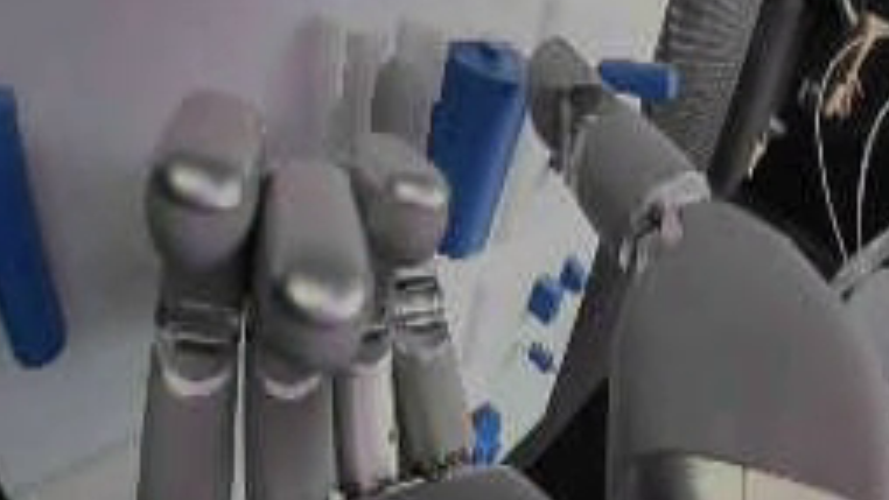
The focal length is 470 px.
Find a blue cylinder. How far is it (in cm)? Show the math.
Location: (474, 117)
Edge pixels: (432, 138), (510, 159)
Apparent size = √((510 - 432)² + (159 - 138)²) = 81 px
True size ≈ 2.7 cm
Distance from the camera = focal length · true size / apparent size = 470 · 2.7 / 81 = 15.7 cm
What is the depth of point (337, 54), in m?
0.133
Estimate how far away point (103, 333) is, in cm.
10.3
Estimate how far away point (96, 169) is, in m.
0.090
